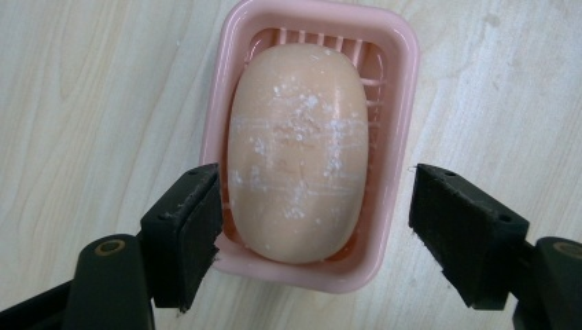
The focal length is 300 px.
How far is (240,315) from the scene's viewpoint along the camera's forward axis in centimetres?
16.3

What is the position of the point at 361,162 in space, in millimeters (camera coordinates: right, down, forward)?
(28, -1, 117)

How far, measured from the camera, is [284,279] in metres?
0.13

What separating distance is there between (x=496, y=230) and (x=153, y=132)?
0.16 metres

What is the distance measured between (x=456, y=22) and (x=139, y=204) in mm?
193

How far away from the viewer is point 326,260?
0.13 metres

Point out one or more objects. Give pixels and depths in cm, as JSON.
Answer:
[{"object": "pink soap dish", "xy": [394, 103], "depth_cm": 12.5}]

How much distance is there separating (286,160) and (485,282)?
0.234 ft

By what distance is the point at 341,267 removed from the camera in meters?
0.13

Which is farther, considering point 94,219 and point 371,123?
point 94,219

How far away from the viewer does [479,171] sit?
15.3 cm

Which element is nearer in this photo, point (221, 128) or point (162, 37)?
point (221, 128)

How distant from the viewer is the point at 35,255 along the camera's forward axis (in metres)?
0.17

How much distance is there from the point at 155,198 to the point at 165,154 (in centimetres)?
2.5

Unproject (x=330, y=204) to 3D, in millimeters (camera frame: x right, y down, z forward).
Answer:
(16, 15, 115)

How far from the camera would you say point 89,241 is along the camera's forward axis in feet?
0.54

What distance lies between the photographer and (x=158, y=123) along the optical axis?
161 millimetres
